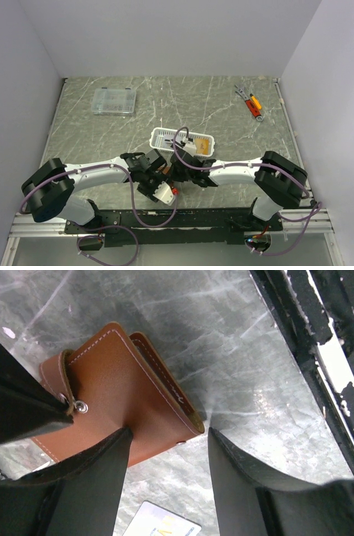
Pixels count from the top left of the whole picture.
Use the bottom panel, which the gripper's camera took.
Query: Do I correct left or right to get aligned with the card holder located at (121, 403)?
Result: Left.
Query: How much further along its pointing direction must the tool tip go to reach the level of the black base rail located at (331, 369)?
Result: Roughly 0.5 in.
